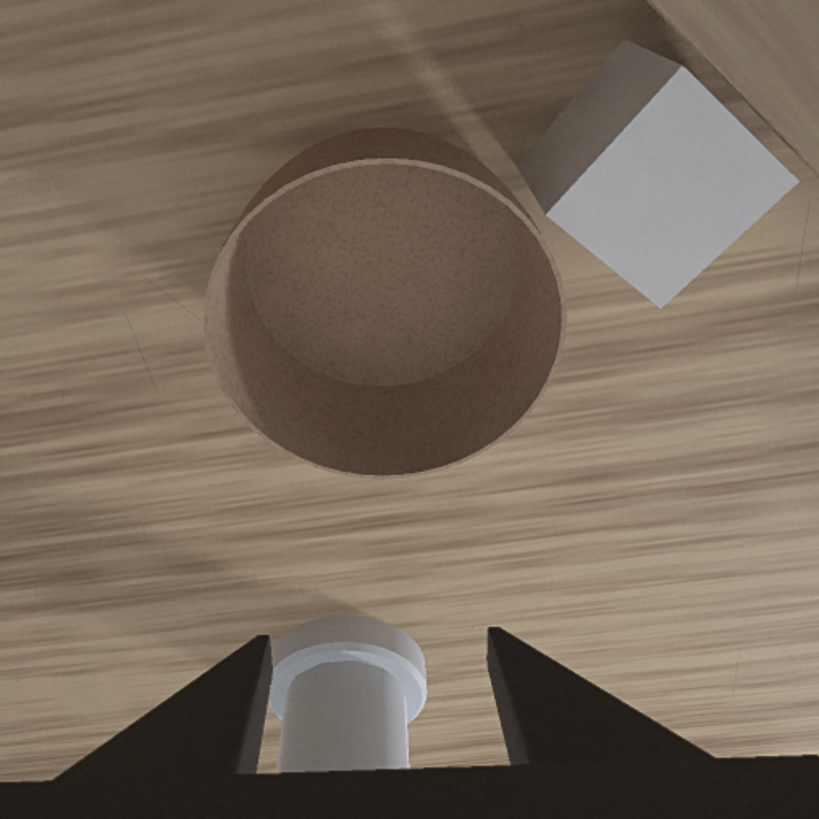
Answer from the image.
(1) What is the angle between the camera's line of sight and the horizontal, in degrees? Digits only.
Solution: 55
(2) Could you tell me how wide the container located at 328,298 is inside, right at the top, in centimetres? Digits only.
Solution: 11.4
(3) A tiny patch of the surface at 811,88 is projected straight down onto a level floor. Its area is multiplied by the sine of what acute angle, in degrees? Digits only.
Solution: 75
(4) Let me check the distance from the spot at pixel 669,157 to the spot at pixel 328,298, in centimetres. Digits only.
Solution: 13.2
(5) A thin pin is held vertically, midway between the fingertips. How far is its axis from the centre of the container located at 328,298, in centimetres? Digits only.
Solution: 0.3
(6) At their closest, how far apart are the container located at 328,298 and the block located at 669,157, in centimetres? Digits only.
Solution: 0.4
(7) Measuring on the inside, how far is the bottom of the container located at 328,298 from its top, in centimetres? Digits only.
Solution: 5.4
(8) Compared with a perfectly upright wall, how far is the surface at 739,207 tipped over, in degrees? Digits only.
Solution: 90
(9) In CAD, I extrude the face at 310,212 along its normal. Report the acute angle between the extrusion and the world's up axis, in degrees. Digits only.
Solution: 0
